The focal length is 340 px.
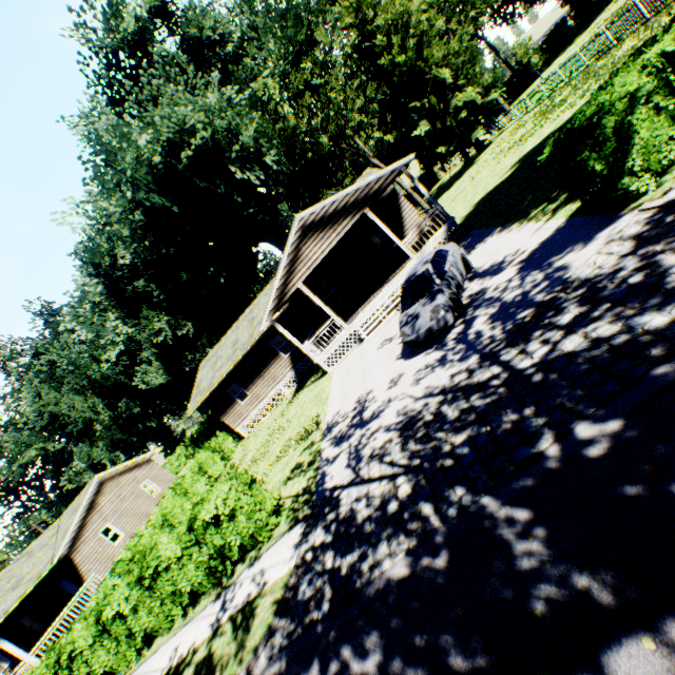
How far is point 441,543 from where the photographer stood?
191 inches

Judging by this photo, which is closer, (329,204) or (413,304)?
(413,304)

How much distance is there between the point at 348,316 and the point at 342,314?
1823 millimetres

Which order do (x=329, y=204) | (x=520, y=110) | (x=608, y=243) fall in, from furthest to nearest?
(x=520, y=110), (x=329, y=204), (x=608, y=243)

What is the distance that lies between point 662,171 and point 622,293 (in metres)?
3.99

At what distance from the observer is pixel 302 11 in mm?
28906

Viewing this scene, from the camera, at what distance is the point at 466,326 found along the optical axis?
930 cm

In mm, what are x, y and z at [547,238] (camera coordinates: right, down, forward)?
(5718, -2680, 9172)

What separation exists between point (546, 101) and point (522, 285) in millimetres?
27528

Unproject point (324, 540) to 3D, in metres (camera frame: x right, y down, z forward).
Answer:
(-0.28, 4.35, 7.24)

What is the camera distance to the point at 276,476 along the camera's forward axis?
13250 mm

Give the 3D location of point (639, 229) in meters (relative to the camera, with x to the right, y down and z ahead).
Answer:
(5.68, -2.03, 6.34)

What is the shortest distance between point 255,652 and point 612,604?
6.26 meters

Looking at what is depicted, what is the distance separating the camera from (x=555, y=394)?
508 centimetres

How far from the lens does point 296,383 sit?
2550 cm

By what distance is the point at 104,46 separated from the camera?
3356cm

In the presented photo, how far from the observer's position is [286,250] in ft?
54.9

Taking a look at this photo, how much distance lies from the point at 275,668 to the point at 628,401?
270 inches

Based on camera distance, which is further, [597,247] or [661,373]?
[597,247]

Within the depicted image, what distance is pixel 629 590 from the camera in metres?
2.96

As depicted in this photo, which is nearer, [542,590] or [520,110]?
[542,590]

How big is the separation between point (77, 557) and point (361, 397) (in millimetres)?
24737

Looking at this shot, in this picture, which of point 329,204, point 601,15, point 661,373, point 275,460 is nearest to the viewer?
point 661,373
